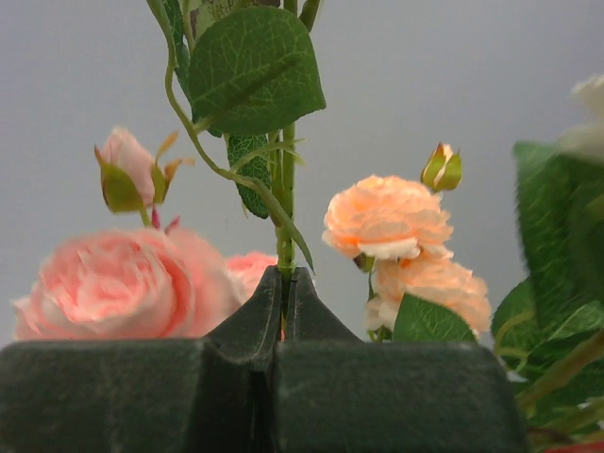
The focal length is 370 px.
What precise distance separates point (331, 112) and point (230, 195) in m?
0.184

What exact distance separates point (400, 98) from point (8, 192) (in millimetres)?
580

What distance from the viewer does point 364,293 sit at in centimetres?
57.0

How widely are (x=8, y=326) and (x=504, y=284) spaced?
31.11 inches

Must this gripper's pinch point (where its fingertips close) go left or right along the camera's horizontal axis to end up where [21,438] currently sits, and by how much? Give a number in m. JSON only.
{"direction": "left", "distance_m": 0.017}

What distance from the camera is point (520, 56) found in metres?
0.477

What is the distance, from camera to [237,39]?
0.316 ft

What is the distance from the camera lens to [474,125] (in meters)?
0.500

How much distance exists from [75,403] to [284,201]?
0.093 m

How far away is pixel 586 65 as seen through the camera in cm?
47.6

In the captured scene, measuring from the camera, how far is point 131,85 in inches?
19.56

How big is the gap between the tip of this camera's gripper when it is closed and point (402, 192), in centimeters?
10.5

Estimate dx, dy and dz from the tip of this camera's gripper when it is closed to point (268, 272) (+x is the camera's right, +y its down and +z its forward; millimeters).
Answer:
(-7, -3, -10)

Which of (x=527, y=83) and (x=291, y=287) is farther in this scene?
(x=527, y=83)

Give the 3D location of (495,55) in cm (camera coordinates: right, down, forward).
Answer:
(25.0, -22.6, 47.8)

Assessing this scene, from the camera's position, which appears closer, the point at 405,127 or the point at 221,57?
the point at 221,57

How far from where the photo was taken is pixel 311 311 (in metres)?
0.098

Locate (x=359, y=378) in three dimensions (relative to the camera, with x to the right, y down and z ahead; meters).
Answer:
(0.005, 0.013, 0.032)

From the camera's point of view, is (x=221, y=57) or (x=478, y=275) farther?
(x=478, y=275)

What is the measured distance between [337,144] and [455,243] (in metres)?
0.226

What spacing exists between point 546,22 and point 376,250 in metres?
0.463

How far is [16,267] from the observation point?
571 mm

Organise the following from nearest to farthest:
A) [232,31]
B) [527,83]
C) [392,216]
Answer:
[232,31]
[392,216]
[527,83]

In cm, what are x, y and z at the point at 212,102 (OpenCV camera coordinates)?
(-2.5, -3.5, 10.2)

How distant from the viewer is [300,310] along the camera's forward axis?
0.322ft

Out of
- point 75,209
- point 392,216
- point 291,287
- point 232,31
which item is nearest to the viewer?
point 232,31

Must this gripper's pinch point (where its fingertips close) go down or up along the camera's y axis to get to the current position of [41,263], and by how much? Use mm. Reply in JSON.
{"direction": "down", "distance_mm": 35}
